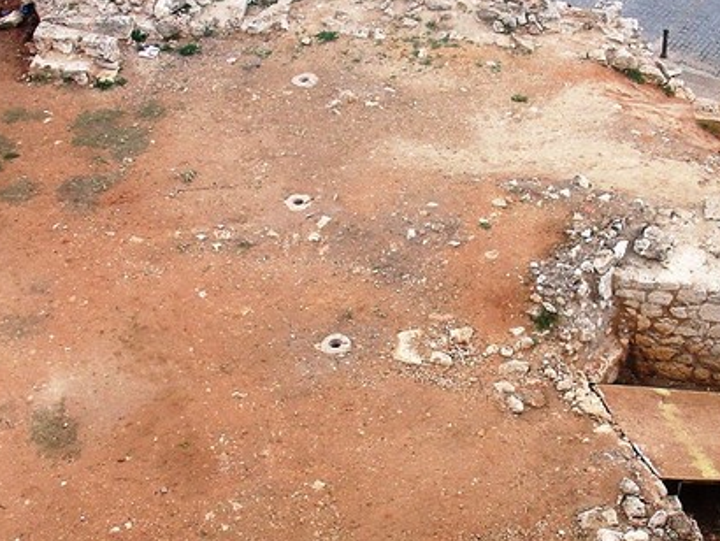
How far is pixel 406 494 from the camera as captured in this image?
37.0 ft

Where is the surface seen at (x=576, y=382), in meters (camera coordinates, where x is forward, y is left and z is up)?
(12.57, -2.19, -1.13)

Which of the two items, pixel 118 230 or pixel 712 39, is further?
pixel 712 39

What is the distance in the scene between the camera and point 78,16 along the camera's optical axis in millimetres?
18599

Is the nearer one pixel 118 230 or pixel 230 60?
pixel 118 230

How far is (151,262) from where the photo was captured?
14.3 metres

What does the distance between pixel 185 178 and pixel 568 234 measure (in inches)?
188

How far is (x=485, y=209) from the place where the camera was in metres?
14.6

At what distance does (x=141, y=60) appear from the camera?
18005 millimetres

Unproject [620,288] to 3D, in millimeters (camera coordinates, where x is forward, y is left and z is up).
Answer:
(13695, -2865, -203)

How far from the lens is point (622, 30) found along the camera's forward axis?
18558 mm

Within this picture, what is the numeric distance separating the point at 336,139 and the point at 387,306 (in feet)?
11.1

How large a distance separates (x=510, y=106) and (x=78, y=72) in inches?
235

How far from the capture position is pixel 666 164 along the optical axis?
600 inches

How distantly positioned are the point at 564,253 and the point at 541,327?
3.77 feet

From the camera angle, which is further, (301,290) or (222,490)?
(301,290)

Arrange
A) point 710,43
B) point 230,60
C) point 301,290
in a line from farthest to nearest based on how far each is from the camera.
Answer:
point 710,43, point 230,60, point 301,290

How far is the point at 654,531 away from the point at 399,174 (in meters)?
6.01

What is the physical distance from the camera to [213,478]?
11.6 m

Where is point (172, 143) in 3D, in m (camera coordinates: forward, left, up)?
(16.27, 2.40, 1.63)

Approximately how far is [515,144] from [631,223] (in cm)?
220

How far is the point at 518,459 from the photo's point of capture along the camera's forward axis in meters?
11.6

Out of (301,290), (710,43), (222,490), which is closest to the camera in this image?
(222,490)
